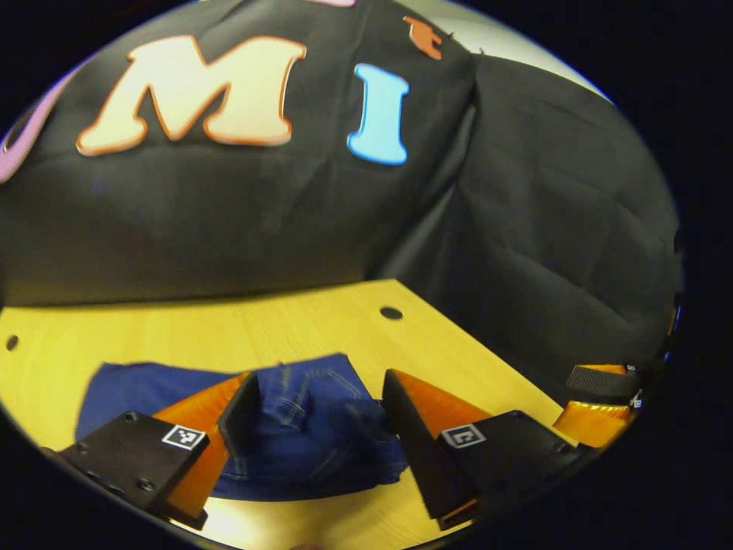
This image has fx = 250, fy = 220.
Of the point at (350, 234) and the point at (443, 246), nearest the camera position is the point at (350, 234).
The table at (199, 336) and the point at (334, 272) are 13.3 inches apart.
In terms of distance to the camera, between the table at (199, 336) and the point at (334, 272) the larger belongs to the point at (334, 272).
The estimated depth of the point at (502, 300) from the camera is 26.0 inches.
Comparing how far the point at (343, 276) and the point at (384, 275) are from the camera, the farther is the point at (384, 275).
Relative to the camera, the point at (456, 244) sits at a depth of 28.7 inches.
